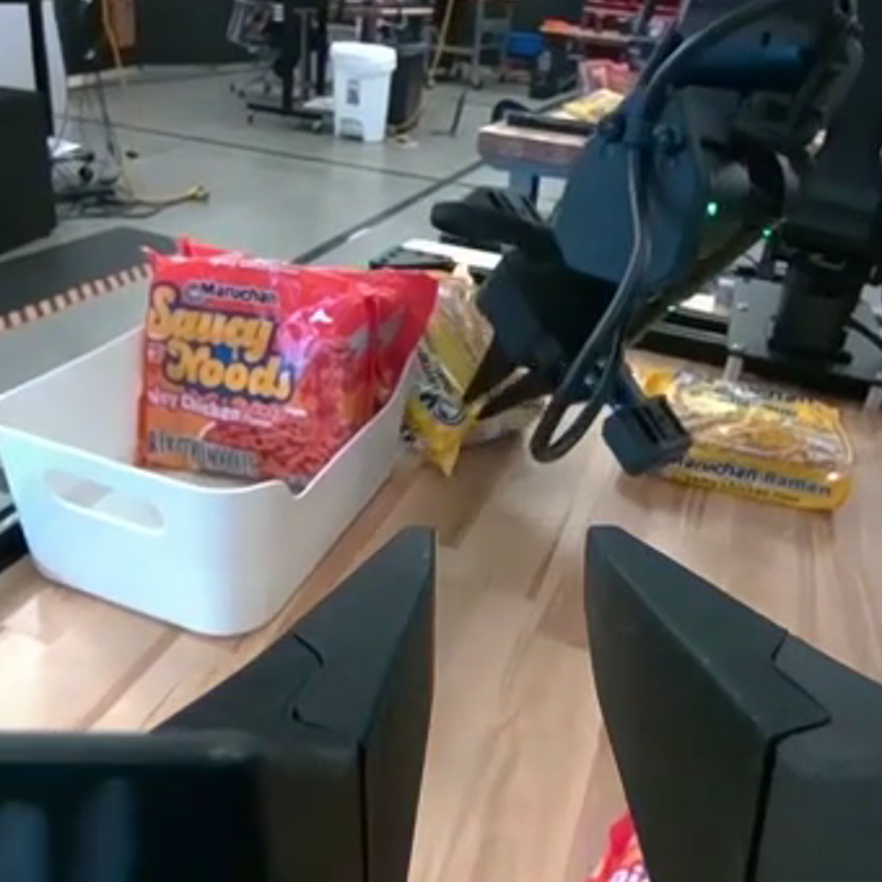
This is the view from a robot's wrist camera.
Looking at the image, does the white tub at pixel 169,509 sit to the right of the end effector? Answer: no
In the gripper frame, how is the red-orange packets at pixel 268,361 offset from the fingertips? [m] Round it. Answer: 0.10 to the left, 0.06 down and 0.32 forward
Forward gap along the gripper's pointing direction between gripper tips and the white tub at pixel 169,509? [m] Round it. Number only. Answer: 0.20
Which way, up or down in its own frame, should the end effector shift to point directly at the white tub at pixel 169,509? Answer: down
